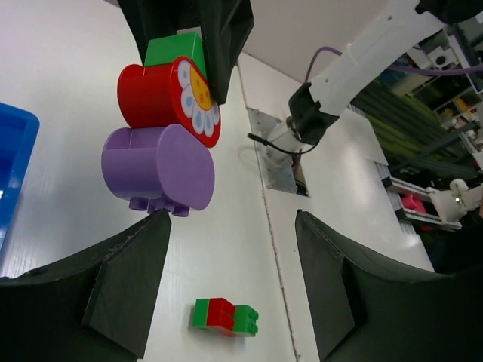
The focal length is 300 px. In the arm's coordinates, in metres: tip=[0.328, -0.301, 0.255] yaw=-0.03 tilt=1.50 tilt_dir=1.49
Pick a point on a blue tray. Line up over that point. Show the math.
Blue tray: pixel (19, 124)
Where the gripper would land: (114, 310)
Gap right in the picture ≈ -0.139 m
Gap up in the picture ≈ 0.140 m
Picture right, in the arm's axes = (cos(yaw), sin(yaw)) = (cos(-0.03), sin(-0.03)) = (1.000, -0.030)
Picture up, in the arm's axes = (-sin(yaw), cos(yaw)) = (0.030, 1.000)
Move = gap right · picture right + gap up · picture up = -0.139 · (1.000, -0.030) + 0.140 · (0.030, 1.000) = (-0.135, 0.144) m
Goal = tip + move = (0.328, -0.301) + (-0.135, 0.144) = (0.193, -0.157) m
Distance to move = √((-0.135)² + 0.144²) = 0.197 m
Lined up before the move (within 0.02 m)? 0.197 ≥ 0.02, so no
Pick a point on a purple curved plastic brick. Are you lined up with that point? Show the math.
Purple curved plastic brick: pixel (158, 167)
Where the gripper would land: (114, 310)
Gap right in the picture ≈ -0.041 m (measured in the arm's xy plane; from this camera angle, the point appears right of the landing spot)
Gap up in the picture ≈ 0.012 m
Picture right, in the arm's axes = (cos(yaw), sin(yaw)) = (cos(-0.03), sin(-0.03)) = (1.000, -0.030)
Picture up, in the arm's axes = (-sin(yaw), cos(yaw)) = (0.030, 1.000)
Move = gap right · picture right + gap up · picture up = -0.041 · (1.000, -0.030) + 0.012 · (0.030, 1.000) = (-0.041, 0.013) m
Goal = tip + move = (0.328, -0.301) + (-0.041, 0.013) = (0.287, -0.288) m
Distance to move = √((-0.041)² + 0.013²) = 0.043 m
Lined up (within 0.02 m)? 0.043 ≥ 0.02, so no
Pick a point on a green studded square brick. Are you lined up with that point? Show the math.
Green studded square brick: pixel (163, 49)
Where the gripper would land: (114, 310)
Gap right in the picture ≈ -0.053 m (measured in the arm's xy plane; from this camera angle, the point appears right of the landing spot)
Gap up in the picture ≈ 0.089 m
Picture right, in the arm's axes = (cos(yaw), sin(yaw)) = (cos(-0.03), sin(-0.03)) = (1.000, -0.030)
Picture up, in the arm's axes = (-sin(yaw), cos(yaw)) = (0.030, 1.000)
Move = gap right · picture right + gap up · picture up = -0.053 · (1.000, -0.030) + 0.089 · (0.030, 1.000) = (-0.050, 0.091) m
Goal = tip + move = (0.328, -0.301) + (-0.050, 0.091) = (0.278, -0.210) m
Distance to move = √((-0.050)² + 0.091²) = 0.104 m
Lined up (within 0.02 m)? 0.104 ≥ 0.02, so no
